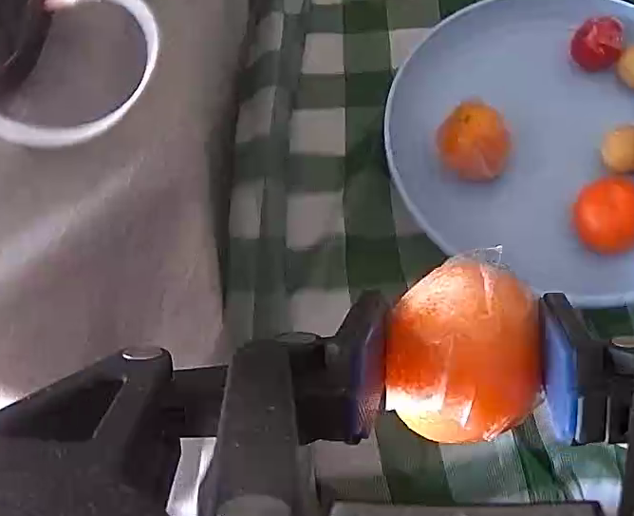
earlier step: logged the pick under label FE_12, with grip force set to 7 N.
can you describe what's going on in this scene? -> a black gripper is holding an orange, round item wrapped in clear plastic over a checkered cloth. nearby is a plate with several small round items on it, and to the left there's a greyish fabric surface with a white ring-shaped thing near the top.
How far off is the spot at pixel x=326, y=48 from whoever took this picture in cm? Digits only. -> 41.6
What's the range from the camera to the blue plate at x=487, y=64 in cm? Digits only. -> 38.2
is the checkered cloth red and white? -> no, the checkered cloth is green and white.
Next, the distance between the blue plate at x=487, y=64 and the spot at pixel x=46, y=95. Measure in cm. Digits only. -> 24.9
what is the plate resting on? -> the plate is on top of the checkered cloth.
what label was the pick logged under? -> FE_12
